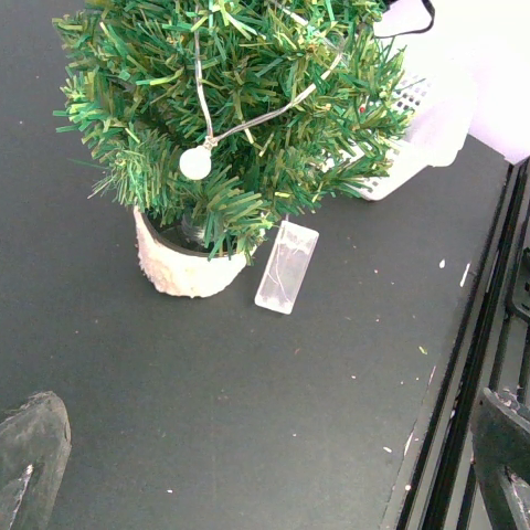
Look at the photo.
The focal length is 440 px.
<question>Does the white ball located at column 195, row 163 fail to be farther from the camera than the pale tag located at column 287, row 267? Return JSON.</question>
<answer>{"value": "yes"}</answer>
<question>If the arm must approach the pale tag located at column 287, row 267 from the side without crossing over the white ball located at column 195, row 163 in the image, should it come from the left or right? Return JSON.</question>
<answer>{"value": "right"}</answer>
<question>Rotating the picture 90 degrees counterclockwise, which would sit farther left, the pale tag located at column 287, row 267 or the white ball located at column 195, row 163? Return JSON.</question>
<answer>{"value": "the white ball"}</answer>
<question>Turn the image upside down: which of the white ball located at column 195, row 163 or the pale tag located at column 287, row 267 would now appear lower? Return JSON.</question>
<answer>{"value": "the white ball"}</answer>
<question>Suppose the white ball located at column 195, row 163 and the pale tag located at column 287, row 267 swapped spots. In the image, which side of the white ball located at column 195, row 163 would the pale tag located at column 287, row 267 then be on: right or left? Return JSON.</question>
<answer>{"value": "left"}</answer>
